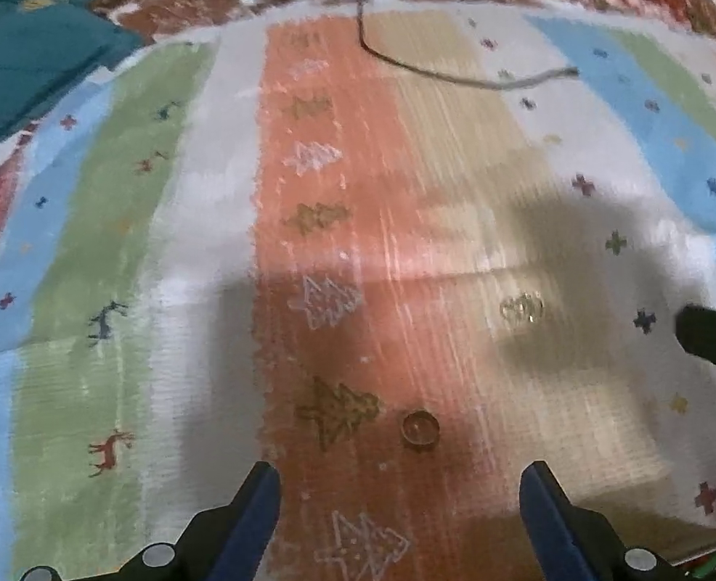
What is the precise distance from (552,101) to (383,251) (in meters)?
0.235

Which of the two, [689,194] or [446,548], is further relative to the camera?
[689,194]

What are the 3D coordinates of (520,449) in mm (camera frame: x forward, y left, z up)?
(197, -79, -76)

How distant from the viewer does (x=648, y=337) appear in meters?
0.224

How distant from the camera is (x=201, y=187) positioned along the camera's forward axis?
31.4 centimetres

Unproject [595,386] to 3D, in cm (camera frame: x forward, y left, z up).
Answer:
(21.2, -12.7, -4.9)

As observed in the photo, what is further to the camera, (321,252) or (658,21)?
(658,21)

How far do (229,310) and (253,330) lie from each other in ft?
0.069

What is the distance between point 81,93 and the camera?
16.94 inches

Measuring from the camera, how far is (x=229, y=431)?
210 mm

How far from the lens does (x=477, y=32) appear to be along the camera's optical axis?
0.434 m

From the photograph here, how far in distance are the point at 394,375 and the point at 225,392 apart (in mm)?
89

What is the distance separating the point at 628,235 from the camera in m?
0.262

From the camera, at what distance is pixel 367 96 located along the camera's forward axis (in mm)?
363

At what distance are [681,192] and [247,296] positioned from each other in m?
0.333

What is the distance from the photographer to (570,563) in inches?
2.66

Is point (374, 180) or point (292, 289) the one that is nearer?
point (292, 289)

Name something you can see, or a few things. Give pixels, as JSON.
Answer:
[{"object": "small gold ring", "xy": [419, 429]}]
